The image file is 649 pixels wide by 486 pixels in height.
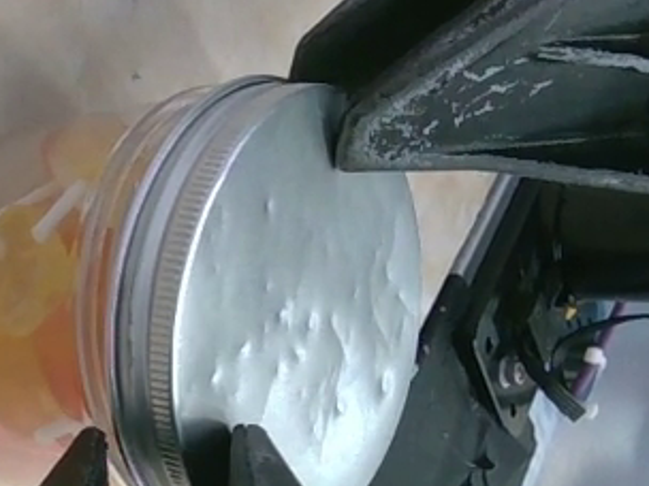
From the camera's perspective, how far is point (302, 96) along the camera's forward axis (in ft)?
0.513

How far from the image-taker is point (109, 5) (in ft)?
0.706

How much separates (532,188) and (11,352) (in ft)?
0.989

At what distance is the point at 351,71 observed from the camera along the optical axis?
0.585ft

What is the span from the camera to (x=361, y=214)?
173 mm

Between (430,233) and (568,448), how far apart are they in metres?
0.193

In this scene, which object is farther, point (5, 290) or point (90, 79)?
point (90, 79)

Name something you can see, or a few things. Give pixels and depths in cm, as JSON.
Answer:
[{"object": "lid", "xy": [306, 299], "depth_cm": 15.9}]

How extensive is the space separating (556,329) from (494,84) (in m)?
0.284

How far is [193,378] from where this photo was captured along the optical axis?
134mm

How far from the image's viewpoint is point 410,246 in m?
0.188

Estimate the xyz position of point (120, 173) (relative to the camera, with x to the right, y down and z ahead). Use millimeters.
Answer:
(-33, -11, 148)

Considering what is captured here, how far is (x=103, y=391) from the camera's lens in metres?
0.135

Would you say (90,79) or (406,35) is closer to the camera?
(406,35)

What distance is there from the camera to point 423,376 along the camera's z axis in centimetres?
35.1

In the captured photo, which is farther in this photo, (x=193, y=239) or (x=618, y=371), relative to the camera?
(x=618, y=371)

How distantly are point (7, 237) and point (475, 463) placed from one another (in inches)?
10.40

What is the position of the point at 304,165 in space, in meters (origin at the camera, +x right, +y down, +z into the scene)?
(-0.004, -0.013, 0.157)
